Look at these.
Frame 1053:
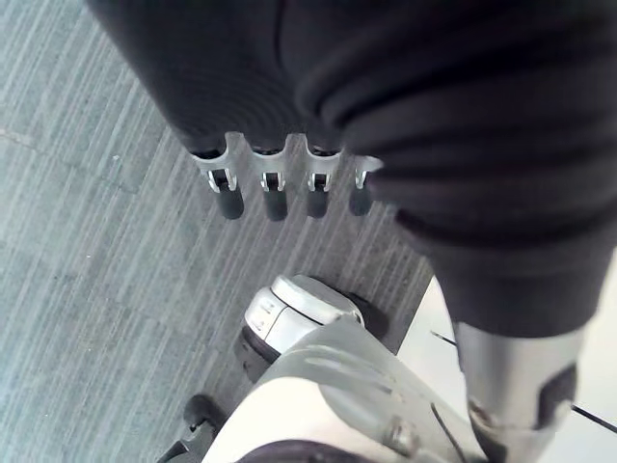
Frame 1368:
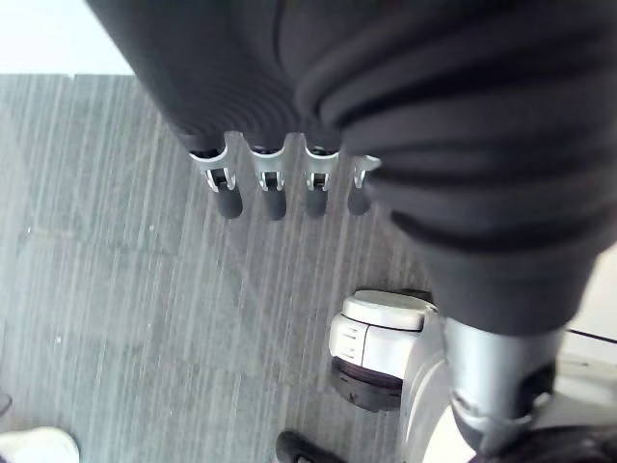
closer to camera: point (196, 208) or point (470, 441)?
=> Measured from the camera, the closer of point (196, 208) and point (470, 441) is point (470, 441).
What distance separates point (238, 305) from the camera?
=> From the lens, point (238, 305) is about 23.9 inches away.
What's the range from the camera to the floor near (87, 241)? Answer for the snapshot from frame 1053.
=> The floor near (87, 241) appears at a camera distance of 23.3 inches.
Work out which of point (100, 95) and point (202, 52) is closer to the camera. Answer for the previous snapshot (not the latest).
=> Between point (100, 95) and point (202, 52), the one that comes first in depth is point (202, 52).
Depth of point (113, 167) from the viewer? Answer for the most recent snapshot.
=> Point (113, 167) sits 25.1 inches from the camera.
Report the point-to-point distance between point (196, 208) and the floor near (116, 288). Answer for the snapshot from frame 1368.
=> Taking depth into account, point (196, 208) and the floor near (116, 288) are 10.0 inches apart.
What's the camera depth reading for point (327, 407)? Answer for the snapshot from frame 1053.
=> The scene depth at point (327, 407) is 4.4 inches.
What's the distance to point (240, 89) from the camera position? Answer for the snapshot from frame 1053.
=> Point (240, 89) is at a depth of 2.8 inches.
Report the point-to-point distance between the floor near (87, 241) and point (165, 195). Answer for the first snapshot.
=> Point (165, 195) lies at a distance from the floor near (87, 241) of about 7.4 inches.
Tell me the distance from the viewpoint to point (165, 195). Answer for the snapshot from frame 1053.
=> The z-distance from the camera to point (165, 195) is 23.0 inches.
